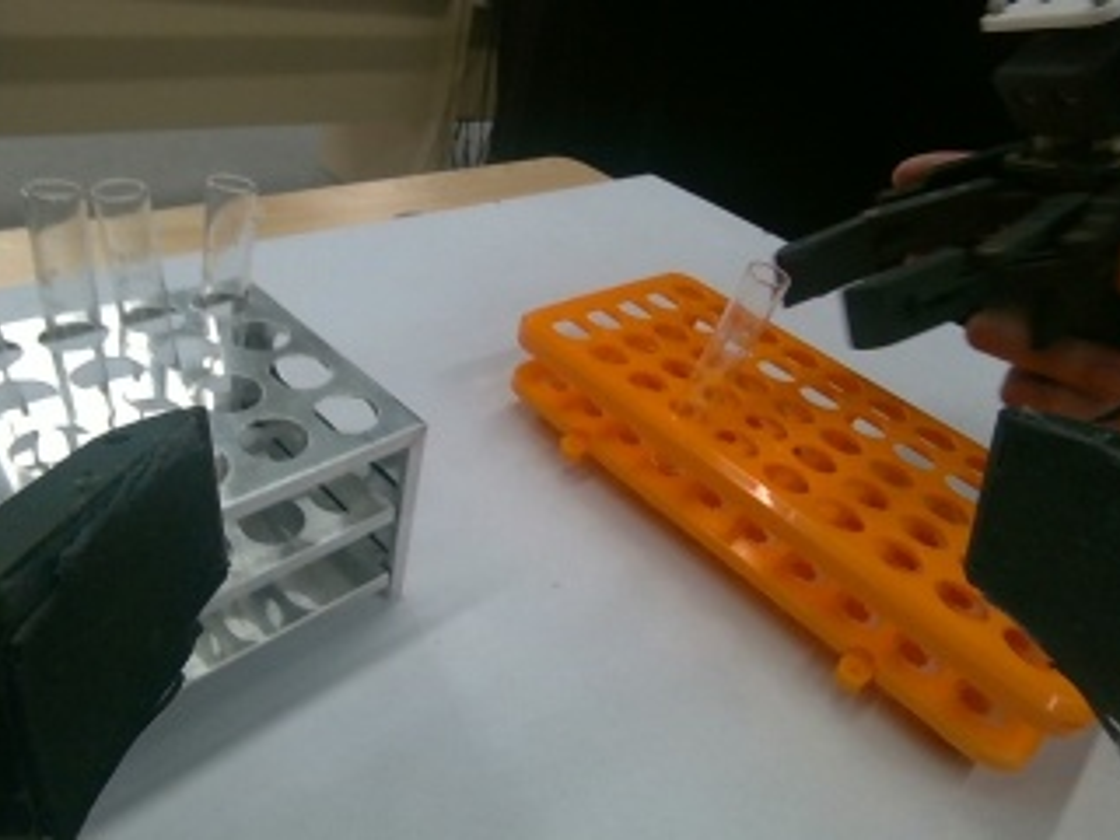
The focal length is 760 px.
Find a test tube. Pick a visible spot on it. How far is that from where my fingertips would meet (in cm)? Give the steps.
Where the fingertips would meet: at (581, 433), depth ≈ 11.2 cm
Test tube: at (229, 187), depth ≈ 23.3 cm
Forward = object depth - fingertip depth = 23.3 - 11.2 = 12.1 cm
Right of the fingertips ≈ -9.7 cm
Down from the fingertips ≈ -7.4 cm
Straight-line distance = √(forward² + right² + down²) = √(12.1² + (-9.7)² + (-7.4)²) = 17.2 cm
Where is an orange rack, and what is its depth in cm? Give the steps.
Position in the image: (817, 481)
Edges: (588, 296), (1090, 716)
Span in the image = √((1090 - 588)² + (716 - 296)²) = 655 px
Actual span ≈ 23.9 cm
Distance from the camera = focal length × actual span / span in the image = 760 × 23.9 / 655 = 27.7 cm
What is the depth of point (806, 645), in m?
0.279
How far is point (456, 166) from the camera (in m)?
1.957
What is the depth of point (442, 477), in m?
0.315
